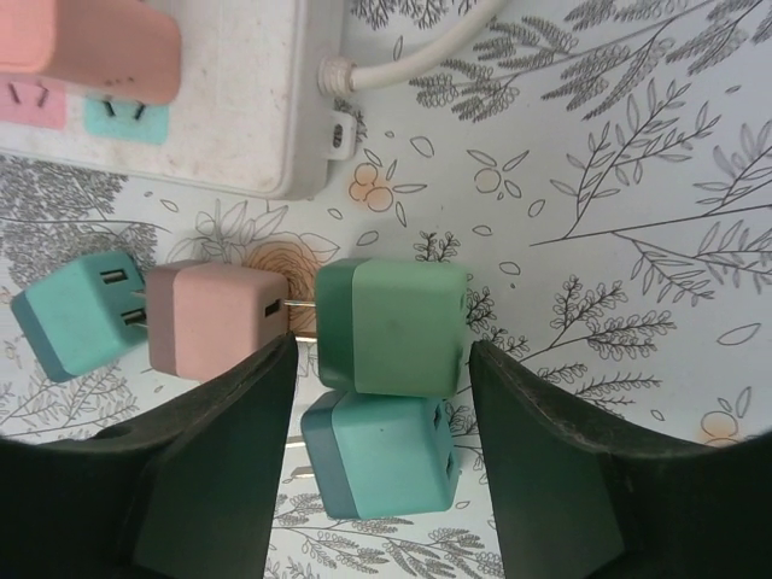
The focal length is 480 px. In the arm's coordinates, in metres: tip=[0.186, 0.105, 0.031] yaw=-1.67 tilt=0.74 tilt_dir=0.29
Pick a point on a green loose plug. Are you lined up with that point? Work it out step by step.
Green loose plug: at (392, 326)
Going straight down, the gripper lands at: (382, 348)
Offset right in the image ≈ 0.004 m
Offset up in the image ≈ 0.008 m
Image right, in the arm's axes = (cos(yaw), sin(yaw)) = (cos(-1.67), sin(-1.67)) = (-0.099, -0.995)
Image up, in the arm's axes = (-sin(yaw), cos(yaw)) = (0.995, -0.099)
Move = offset right × image right + offset up × image up = 0.004 × (-0.099, -0.995) + 0.008 × (0.995, -0.099) = (0.008, -0.005) m
Target = tip + move = (0.186, 0.105) + (0.008, -0.005) = (0.194, 0.100) m
Distance to move = √(0.008² + (-0.005)²) = 0.009 m
Lined up (within 0.02 m)? 0.009 < 0.02, so yes
